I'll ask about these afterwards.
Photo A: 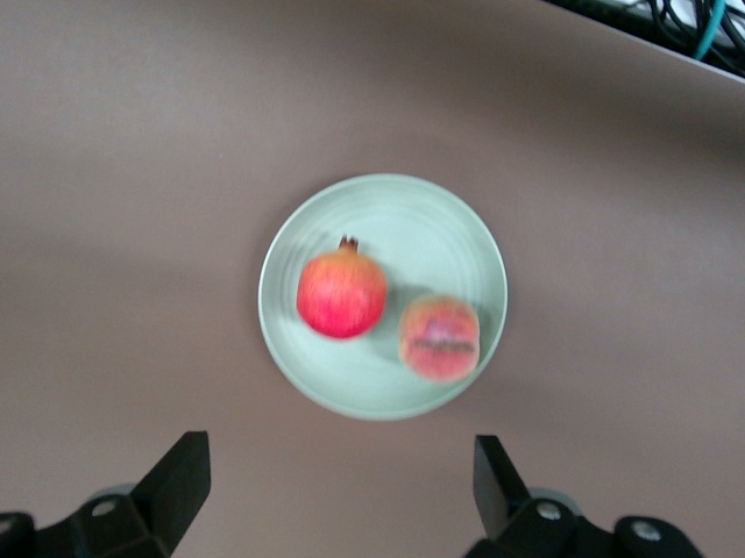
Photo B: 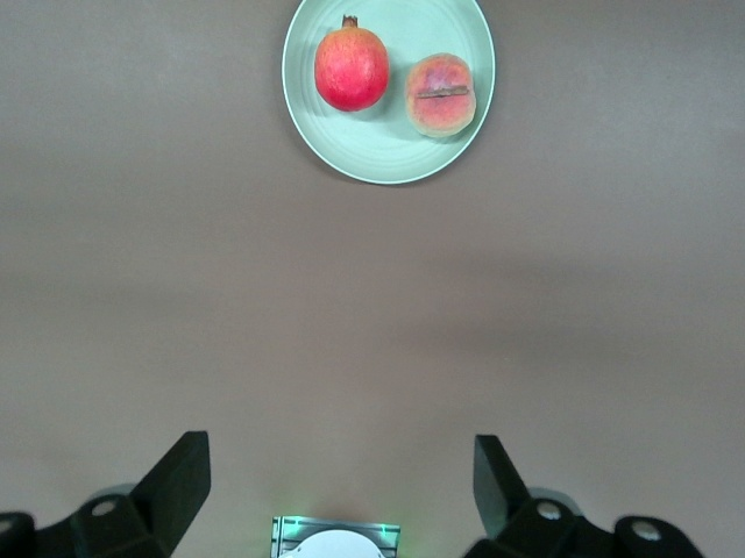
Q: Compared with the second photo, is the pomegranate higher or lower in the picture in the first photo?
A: Lower.
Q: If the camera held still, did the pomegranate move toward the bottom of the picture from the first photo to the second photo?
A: No.
